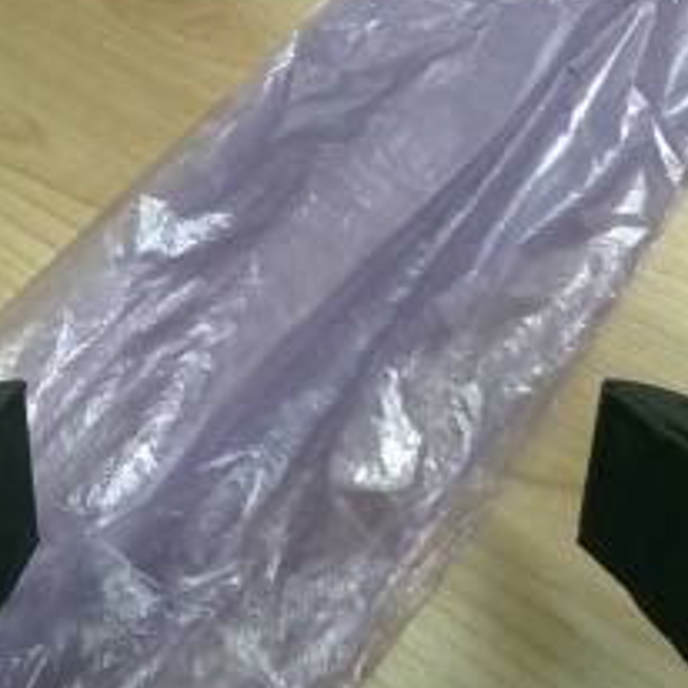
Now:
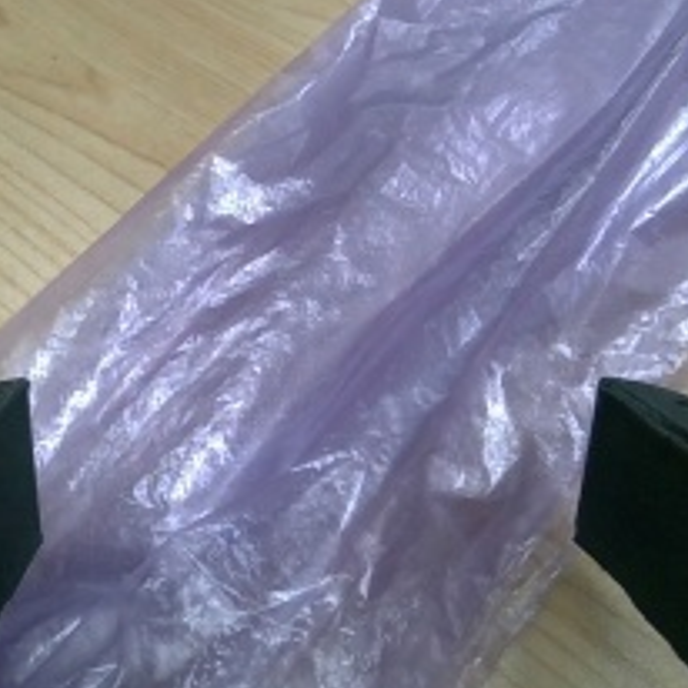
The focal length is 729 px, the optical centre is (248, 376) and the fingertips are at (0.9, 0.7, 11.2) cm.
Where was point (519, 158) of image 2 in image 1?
[419, 185]
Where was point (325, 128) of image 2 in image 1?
[244, 166]
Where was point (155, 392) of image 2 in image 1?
[89, 411]
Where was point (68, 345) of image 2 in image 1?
[9, 372]
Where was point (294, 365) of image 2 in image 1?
[214, 380]
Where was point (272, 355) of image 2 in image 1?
[193, 372]
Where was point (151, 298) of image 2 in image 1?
[86, 327]
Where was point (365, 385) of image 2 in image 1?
[266, 393]
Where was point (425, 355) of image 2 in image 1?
[320, 364]
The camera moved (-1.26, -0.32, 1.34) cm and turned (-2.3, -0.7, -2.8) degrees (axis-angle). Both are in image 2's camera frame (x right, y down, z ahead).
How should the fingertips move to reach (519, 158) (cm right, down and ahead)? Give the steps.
Same point in image 1: (419, 185)
Lens distortion: small
Without the rotation = (419, 185) rotated by (2.3, 0.7, 2.8) degrees = (440, 162)
Disparity in x = 440 - 519 = -79 px
Pixels from centre = 440 - 248 = 192 px
Depth = (focal length * move right - pixels from centre * move ahead) / disparity = (729 * (-1.26) - 192 * 1.34) / (-79) = (-918.54 - 257.28) / (-79) = -1175.82 / (-79) = 14.9 cm
Right of the camera = (x - centre x) * depth / focal length = (519 - 248) * 14.9 / 729 = 5.5 cm
Down from the camera = (y - centre y) * depth / focal length = (158 - 376) * 14.9 / 729 = -4.5 cm
Offset = (right, down, depth) - fingertips = (5.5, -4.5, 14.9) - (0.9, 0.7, 11.2) = (4.6, -5.2, 3.7) cm
Would closing now pinch that exact spot? no
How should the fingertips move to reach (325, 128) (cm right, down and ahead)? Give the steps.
Same point in image 1: (244, 166)
Lens distortion: small
Without the rotation = (244, 166) rotated by (2.3, 0.7, 2.8) degrees = (264, 134)
Disparity in x = 264 - 325 = -61 px
Pixels from centre = 264 - 248 = 16 px
Depth = (focal length * move right - pixels from centre * move ahead) / disparity = (729 * (-1.26) - 16 * 1.34) / (-61) = (-918.54 - 21.44) / (-61) = -939.98 / (-61) = 15.4 cm
Right of the camera = (x - centre x) * depth / focal length = (325 - 248) * 15.4 / 729 = 1.6 cm
Down from the camera = (y - centre y) * depth / focal length = (128 - 376) * 15.4 / 729 = -5.2 cm
Offset = (right, down, depth) - fingertips = (1.6, -5.2, 15.4) - (0.9, 0.7, 11.2) = (0.7, -5.9, 4.2) cm
Would closing now pinch that exact spot? no
